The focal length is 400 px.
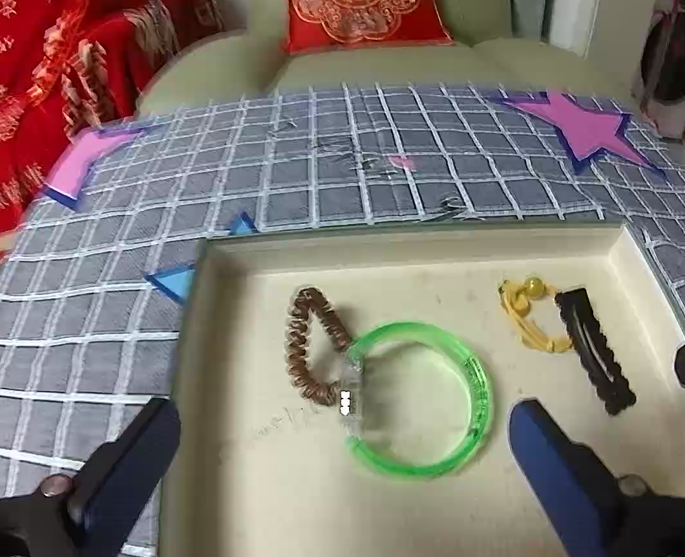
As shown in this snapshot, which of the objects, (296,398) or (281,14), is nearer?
(296,398)

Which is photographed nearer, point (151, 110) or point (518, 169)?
point (518, 169)

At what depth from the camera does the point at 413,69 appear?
0.734 metres

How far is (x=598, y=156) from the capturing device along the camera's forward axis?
34.8 cm

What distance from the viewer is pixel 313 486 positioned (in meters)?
0.167

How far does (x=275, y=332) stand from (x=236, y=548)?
11.9 cm

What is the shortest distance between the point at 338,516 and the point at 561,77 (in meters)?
0.835

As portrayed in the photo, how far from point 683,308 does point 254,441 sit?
31.2 centimetres

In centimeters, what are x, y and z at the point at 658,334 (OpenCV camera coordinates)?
(20.5, 3.5, 19.7)

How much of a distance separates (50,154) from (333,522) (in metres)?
1.037

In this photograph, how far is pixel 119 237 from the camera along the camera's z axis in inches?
11.24

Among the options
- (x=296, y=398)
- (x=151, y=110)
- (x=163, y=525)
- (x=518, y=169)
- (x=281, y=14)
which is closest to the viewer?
(x=163, y=525)

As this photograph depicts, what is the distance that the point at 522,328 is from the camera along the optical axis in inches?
8.24

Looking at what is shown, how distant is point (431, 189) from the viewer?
305 millimetres

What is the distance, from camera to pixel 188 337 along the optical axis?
191 mm

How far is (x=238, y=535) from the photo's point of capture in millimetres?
151

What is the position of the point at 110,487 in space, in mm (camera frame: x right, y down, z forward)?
(-50, 44, 66)
